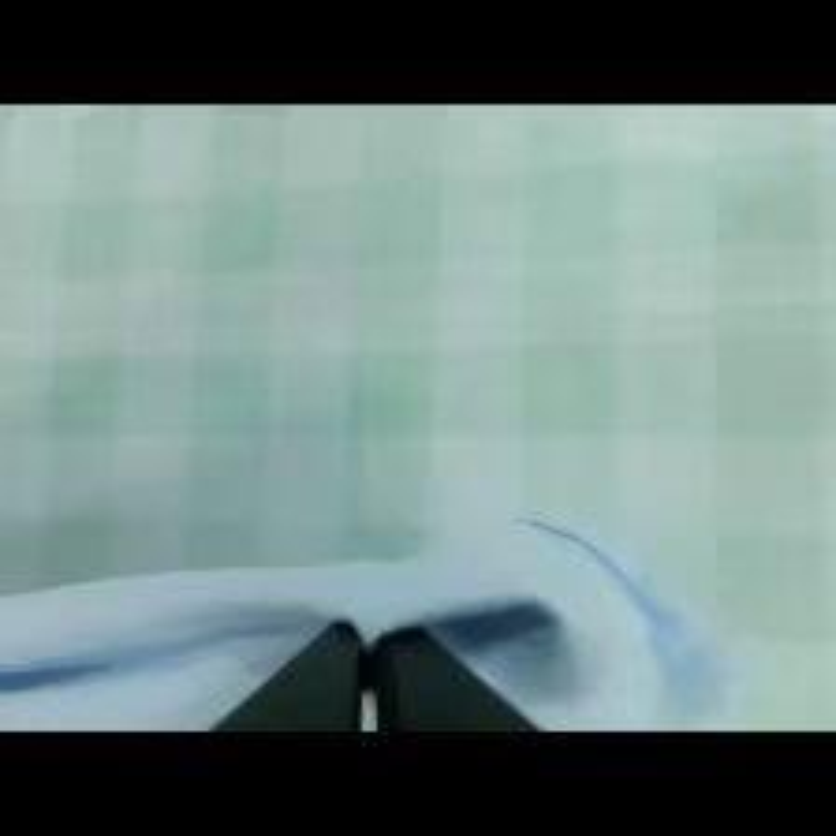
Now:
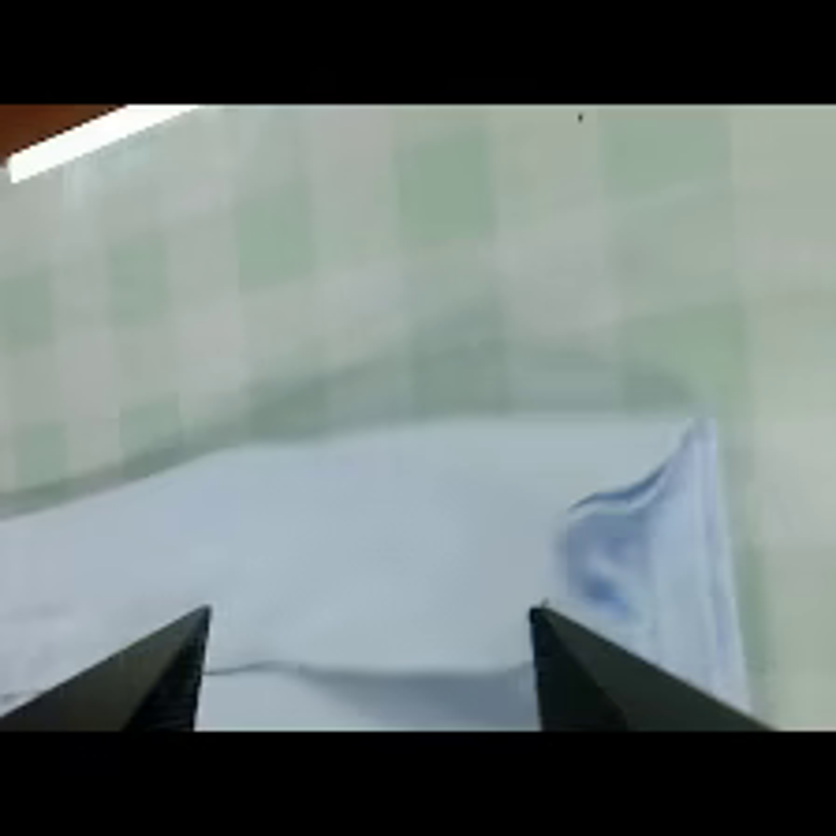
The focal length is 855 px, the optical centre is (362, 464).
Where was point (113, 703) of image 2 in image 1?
on the gripper
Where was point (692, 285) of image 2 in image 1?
[586, 151]
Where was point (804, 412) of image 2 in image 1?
[653, 246]
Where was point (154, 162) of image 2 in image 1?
out of view
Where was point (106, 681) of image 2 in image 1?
on the gripper
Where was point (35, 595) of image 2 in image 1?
out of view
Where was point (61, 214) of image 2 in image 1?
out of view
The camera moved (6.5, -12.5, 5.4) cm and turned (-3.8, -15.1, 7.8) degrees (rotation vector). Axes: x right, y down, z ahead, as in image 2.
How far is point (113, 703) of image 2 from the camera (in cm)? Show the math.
Match in image 1: it moves with the camera, so can't triangulate
Depth ≈ 14.0 cm
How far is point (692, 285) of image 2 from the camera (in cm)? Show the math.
Match in image 1: (586, 151)
Lens distortion: small
Without the rotation = (586, 151) rotated by (3.8, 15.1, -7.8) degrees = (804, -2)
Disparity in y = -2 − 285 = -287 px
Pixels from centre = -2 − 464 = -466 px
Depth = (focal length × move down − pixels from centre × move ahead) ÷ disparity = (855 × (-12.5) − (-466) × 5.4) ÷ (-287) = (-10687.5 − (-2516.4)) ÷ (-287) = -8171.1 ÷ (-287) = 28.5 cm
